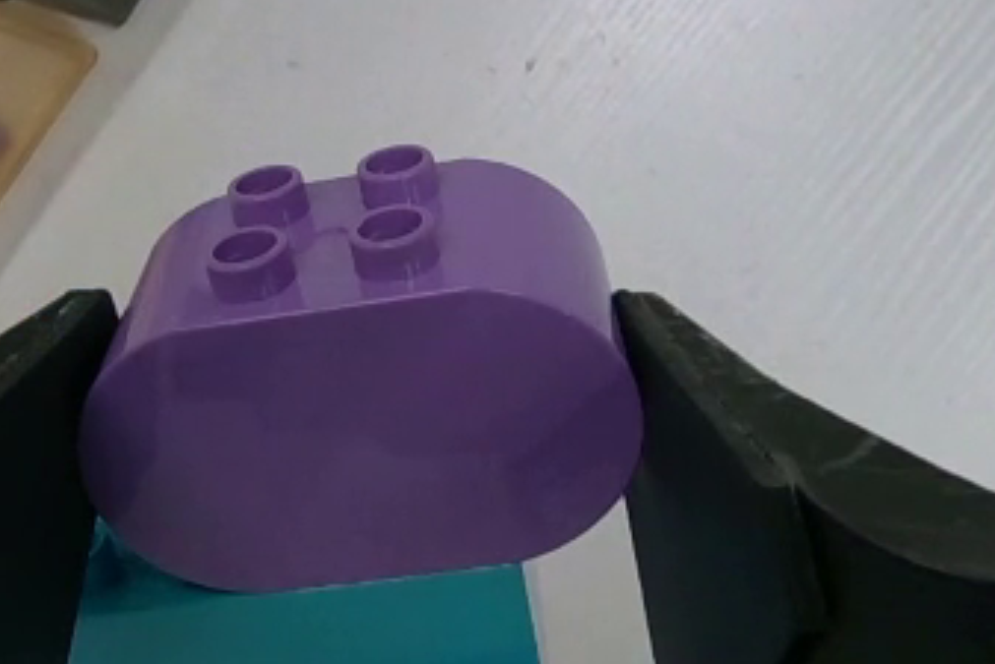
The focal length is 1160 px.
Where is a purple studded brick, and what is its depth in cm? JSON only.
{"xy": [367, 382], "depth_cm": 11.9}
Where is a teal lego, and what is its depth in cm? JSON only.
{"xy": [163, 644], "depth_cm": 13.7}
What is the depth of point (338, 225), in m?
0.131
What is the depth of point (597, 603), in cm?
31.6
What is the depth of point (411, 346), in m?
0.117
